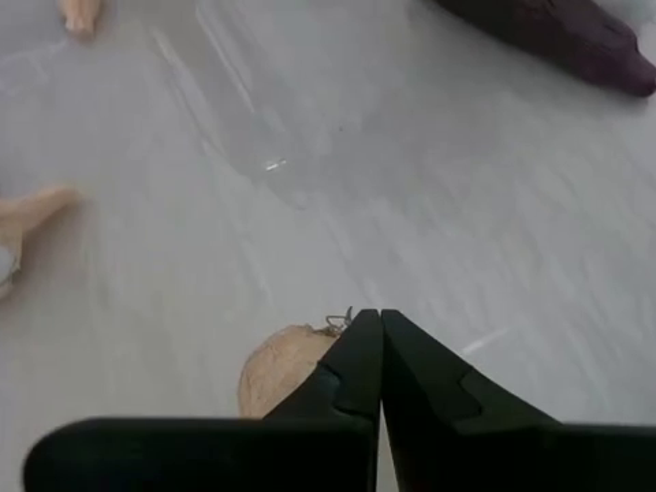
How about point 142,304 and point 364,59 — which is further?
point 364,59

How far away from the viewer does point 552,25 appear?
21.8 centimetres

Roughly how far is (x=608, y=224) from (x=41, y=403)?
0.239 metres

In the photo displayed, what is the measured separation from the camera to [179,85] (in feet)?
0.848

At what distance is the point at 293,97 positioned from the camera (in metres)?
0.243

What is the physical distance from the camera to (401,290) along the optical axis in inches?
7.01

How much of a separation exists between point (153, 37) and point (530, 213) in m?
0.252

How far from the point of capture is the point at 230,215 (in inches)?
8.15

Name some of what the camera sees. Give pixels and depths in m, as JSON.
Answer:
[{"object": "beige garlic bulb", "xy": [287, 376], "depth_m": 0.126}]

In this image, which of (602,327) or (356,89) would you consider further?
(356,89)

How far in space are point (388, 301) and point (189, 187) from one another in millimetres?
113

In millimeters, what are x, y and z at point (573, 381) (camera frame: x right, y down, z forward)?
(87, 48, 153)

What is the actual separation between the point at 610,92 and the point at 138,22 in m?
0.289

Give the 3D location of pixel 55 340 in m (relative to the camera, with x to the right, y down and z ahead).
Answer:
(-0.113, 0.039, 0.184)

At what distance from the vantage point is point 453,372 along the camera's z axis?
71 millimetres

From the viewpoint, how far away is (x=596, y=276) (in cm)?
17.1

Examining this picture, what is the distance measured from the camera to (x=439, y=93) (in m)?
0.233
